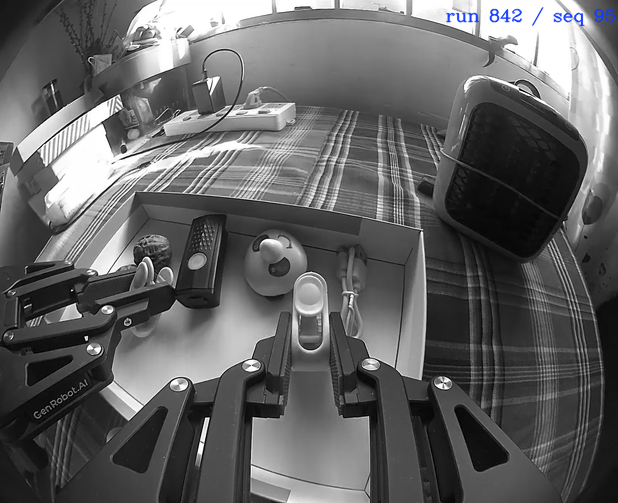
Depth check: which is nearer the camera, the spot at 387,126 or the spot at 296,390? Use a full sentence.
Of the spot at 387,126 and the spot at 296,390, the camera is closer to the spot at 296,390.
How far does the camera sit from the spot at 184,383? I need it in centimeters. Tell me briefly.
The spot at 184,383 appears at a camera distance of 6.6cm.
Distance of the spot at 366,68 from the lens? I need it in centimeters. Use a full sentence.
The distance from the camera to the spot at 366,68 is 34.4cm.
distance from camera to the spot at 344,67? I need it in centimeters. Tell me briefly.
The spot at 344,67 is at a depth of 35.7cm.
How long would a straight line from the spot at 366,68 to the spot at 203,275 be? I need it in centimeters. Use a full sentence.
Going straight from the spot at 366,68 to the spot at 203,275 covers 47.2cm.
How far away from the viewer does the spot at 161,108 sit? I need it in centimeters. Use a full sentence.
The distance from the camera to the spot at 161,108 comes out to 41.0cm.
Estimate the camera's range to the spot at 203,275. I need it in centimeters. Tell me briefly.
The camera is separated from the spot at 203,275 by 12.9cm.
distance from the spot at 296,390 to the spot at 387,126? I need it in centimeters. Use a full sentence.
The straight-line distance between the spot at 296,390 and the spot at 387,126 is 37.9cm.
